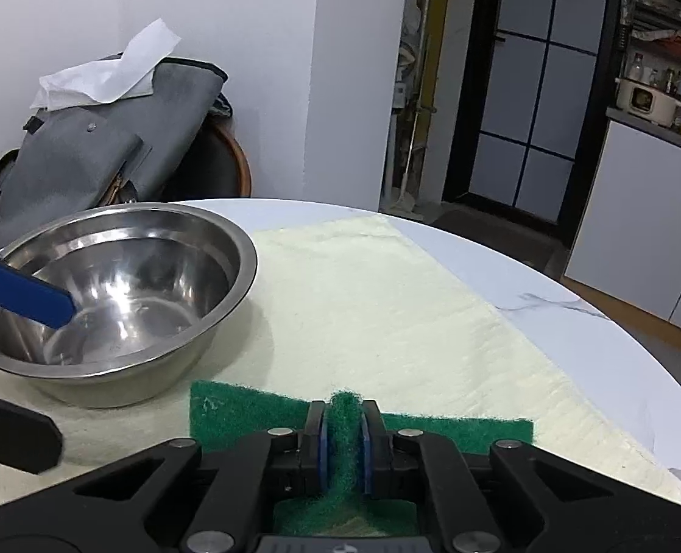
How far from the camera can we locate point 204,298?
25.0 cm

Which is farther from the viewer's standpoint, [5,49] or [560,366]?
[5,49]

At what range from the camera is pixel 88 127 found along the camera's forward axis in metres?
0.519

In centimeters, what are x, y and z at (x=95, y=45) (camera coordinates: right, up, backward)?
(-46.1, 44.2, -68.2)

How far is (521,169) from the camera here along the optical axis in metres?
2.144

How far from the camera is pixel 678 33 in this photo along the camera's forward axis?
1322mm

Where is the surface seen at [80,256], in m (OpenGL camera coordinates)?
(-0.163, 0.014, -0.250)

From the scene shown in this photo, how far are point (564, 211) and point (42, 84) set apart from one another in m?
2.190

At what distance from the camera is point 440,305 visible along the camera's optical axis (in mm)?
293

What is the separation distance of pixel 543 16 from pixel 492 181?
925 mm

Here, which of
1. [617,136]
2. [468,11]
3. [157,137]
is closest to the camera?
[157,137]

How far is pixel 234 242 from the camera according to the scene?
236 mm

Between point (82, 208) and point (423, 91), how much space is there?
199.3 cm

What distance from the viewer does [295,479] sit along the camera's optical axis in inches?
3.38

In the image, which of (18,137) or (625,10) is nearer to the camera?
(18,137)

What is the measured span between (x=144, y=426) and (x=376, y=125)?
0.752 metres

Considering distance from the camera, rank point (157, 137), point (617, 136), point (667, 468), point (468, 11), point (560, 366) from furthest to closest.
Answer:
point (468, 11) → point (617, 136) → point (157, 137) → point (560, 366) → point (667, 468)

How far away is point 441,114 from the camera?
220.0 cm

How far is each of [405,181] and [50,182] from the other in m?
1.994

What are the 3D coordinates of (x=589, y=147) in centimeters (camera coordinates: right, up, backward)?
(116.6, 62.7, -184.3)

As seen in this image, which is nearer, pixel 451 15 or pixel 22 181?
pixel 22 181

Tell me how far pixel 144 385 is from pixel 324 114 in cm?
55.8

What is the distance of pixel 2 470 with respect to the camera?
15.0 cm
